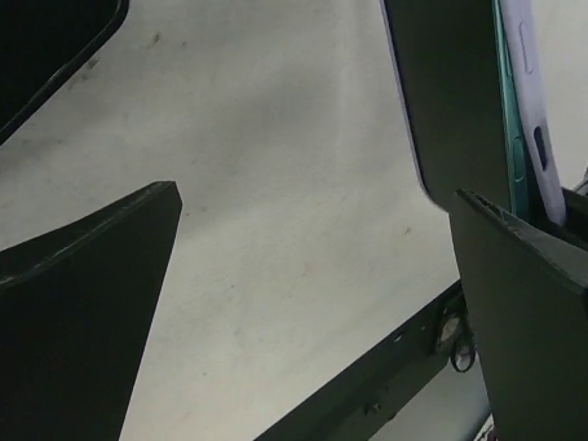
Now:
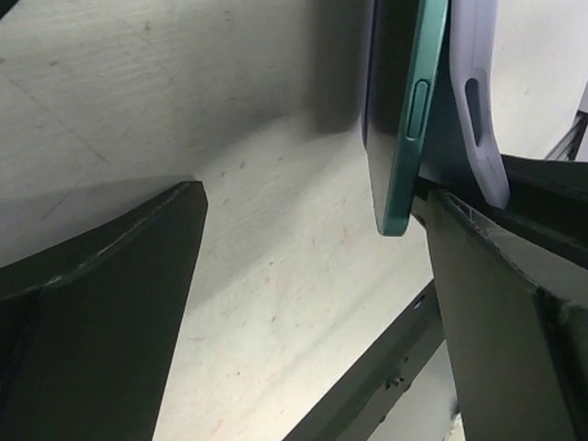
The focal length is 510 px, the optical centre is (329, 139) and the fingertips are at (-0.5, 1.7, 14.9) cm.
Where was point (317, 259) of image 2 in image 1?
[279, 287]
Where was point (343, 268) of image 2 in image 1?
[306, 297]
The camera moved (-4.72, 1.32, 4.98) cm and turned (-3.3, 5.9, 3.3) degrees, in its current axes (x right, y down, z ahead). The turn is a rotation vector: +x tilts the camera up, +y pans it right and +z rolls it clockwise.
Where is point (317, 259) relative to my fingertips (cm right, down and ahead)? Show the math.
In image 1: (279, 287)
Lens distortion: small
Without the rotation = (279, 287) rotated by (3.3, -5.9, -3.3) degrees = (234, 262)
Shift in x = 234 - 317 = -83 px
Pixels from centre = 234 - 329 = -95 px
Depth = (focal length × move right - pixels from centre × move ahead) / shift = (510 × (-4.72) - (-95) × 4.98) / (-83) = (-2407.2 - (-473.1)) / (-83) = -1934.1 / (-83) = 23.3 cm
Right of the camera = (x - centre x) × depth / focal length = (317 - 329) × 23.3 / 510 = -0.5 cm
Down from the camera = (y - centre y) × depth / focal length = (259 - 139) × 23.3 / 510 = 5.5 cm
From the fingertips = (right, down, depth) - fingertips = (-0.5, 5.5, 23.3) - (-0.5, 1.7, 14.9) = (0.0, 3.8, 8.4) cm
Would closing now pinch that exact spot? no
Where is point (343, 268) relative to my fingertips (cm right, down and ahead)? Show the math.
In image 1: (306, 297)
Lens distortion: small
Without the rotation = (306, 297) rotated by (3.3, -5.9, -3.3) degrees = (262, 269)
Shift in x = 262 - 343 = -81 px
Pixels from centre = 262 - 329 = -67 px
Depth = (focal length × move right - pixels from centre × move ahead) / shift = (510 × (-4.72) - (-67) × 4.98) / (-81) = (-2407.2 - (-333.66)) / (-81) = -2073.54 / (-81) = 25.6 cm
Right of the camera = (x - centre x) × depth / focal length = (343 - 329) × 25.6 / 510 = 0.7 cm
Down from the camera = (y - centre y) × depth / focal length = (268 - 139) × 25.6 / 510 = 6.5 cm
From the fingertips = (right, down, depth) - fingertips = (0.7, 6.5, 25.6) - (-0.5, 1.7, 14.9) = (1.2, 4.8, 10.7) cm
Would closing now pinch that exact spot? no
